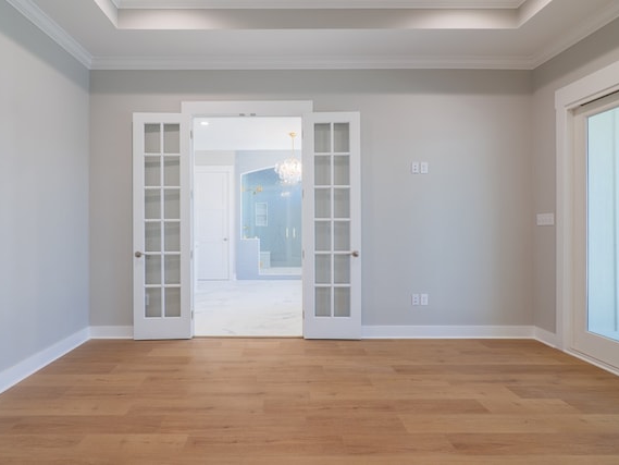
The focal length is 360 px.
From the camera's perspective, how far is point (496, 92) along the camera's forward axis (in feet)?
12.1

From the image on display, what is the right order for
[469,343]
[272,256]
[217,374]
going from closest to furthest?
1. [217,374]
2. [469,343]
3. [272,256]

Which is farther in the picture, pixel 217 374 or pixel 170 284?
pixel 170 284

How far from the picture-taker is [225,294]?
627 centimetres

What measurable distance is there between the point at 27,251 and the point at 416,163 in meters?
3.45

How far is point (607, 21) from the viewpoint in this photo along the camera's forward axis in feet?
9.34

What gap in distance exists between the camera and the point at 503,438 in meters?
1.96

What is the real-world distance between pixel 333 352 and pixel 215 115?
8.37 ft

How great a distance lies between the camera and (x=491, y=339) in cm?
365

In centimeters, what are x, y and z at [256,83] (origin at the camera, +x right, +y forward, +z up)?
(-53, 362, 148)

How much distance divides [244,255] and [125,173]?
475 centimetres

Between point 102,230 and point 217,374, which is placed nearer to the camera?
point 217,374

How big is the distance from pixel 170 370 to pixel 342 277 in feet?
5.83

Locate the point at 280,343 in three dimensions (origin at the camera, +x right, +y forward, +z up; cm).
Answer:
(-29, 350, -107)

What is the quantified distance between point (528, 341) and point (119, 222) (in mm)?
4180

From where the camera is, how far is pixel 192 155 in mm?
3662

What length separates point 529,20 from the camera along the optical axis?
2993 millimetres

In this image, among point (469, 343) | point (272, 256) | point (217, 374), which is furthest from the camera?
point (272, 256)

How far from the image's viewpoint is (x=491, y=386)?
2589mm

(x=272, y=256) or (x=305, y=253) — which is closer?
(x=305, y=253)

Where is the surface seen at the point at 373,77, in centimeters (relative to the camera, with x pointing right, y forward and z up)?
(64, 365, 154)

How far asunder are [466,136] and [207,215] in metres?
5.83

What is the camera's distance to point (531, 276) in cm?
370
